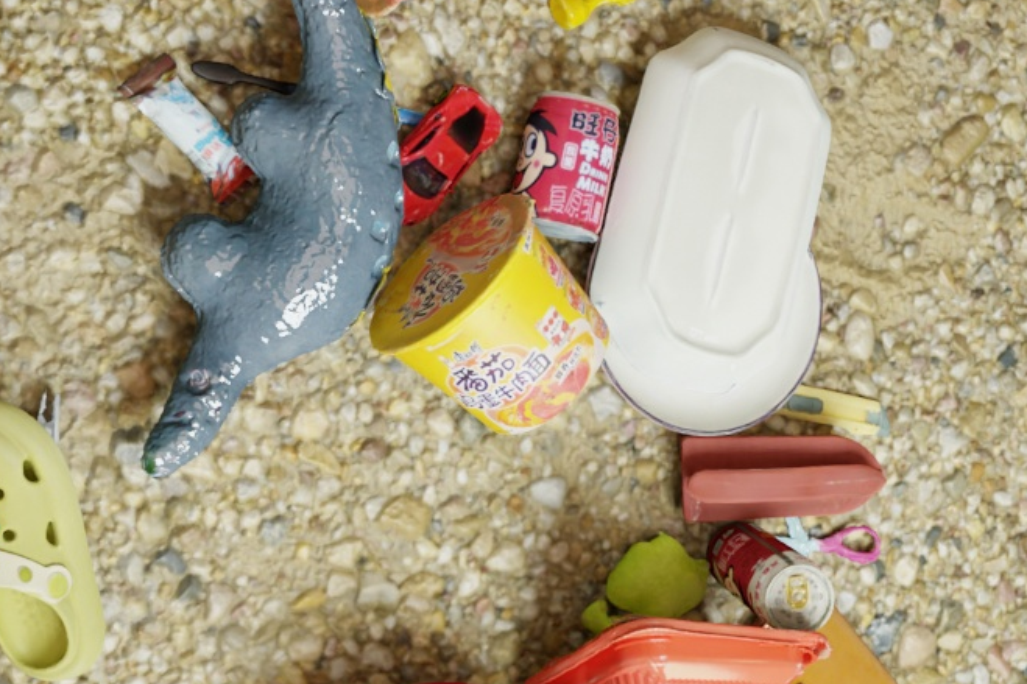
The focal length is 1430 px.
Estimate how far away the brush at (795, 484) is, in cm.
104.1
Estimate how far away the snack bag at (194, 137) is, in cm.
93.1
